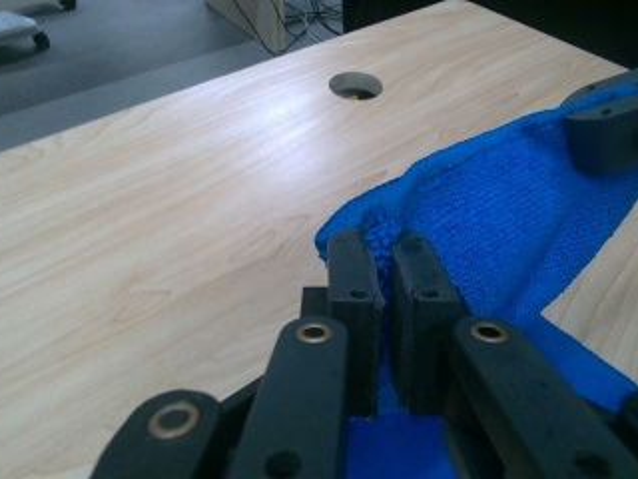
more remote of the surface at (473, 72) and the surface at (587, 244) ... The surface at (473, 72).
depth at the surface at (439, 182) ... 11.2 centimeters.
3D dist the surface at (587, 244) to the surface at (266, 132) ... 25.3 centimeters.
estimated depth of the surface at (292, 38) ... 163.3 centimeters.
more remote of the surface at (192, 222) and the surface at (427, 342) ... The surface at (192, 222).
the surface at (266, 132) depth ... 34.5 centimeters.
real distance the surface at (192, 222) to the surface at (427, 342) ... 23.2 centimeters.
